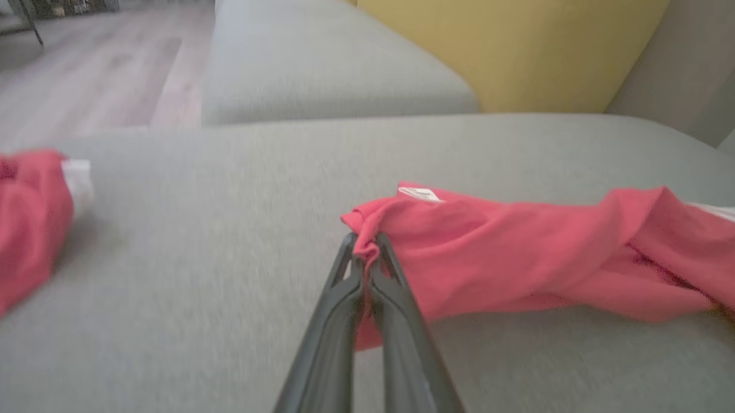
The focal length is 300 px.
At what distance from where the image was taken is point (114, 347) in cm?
15.0

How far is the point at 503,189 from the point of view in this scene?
0.284 meters

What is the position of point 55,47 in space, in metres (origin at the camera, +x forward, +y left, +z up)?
(1.569, 1.762, 0.903)

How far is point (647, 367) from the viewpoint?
0.567 ft

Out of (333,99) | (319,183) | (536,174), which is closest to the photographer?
(319,183)

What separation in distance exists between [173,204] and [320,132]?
0.572 feet

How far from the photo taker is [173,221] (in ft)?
0.720

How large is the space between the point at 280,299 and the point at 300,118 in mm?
407

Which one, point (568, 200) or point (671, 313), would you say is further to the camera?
point (568, 200)

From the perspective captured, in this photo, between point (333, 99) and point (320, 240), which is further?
point (333, 99)

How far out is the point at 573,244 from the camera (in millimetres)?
169

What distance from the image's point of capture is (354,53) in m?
0.637

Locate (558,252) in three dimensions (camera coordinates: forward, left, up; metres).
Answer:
(0.167, -0.109, -0.026)

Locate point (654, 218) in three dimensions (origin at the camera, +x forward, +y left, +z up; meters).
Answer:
(0.193, -0.193, -0.008)

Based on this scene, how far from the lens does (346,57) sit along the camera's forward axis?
61.9 centimetres

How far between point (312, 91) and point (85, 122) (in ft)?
3.413

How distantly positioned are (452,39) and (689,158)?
569mm

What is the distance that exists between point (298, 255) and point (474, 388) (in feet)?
0.439

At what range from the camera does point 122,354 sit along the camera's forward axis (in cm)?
14.8

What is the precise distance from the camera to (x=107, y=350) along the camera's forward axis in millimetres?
148

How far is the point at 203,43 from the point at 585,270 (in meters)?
2.249

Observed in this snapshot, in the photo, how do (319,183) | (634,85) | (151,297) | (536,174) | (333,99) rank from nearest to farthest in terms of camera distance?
(151,297) < (319,183) < (536,174) < (333,99) < (634,85)

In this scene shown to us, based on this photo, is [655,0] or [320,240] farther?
[655,0]
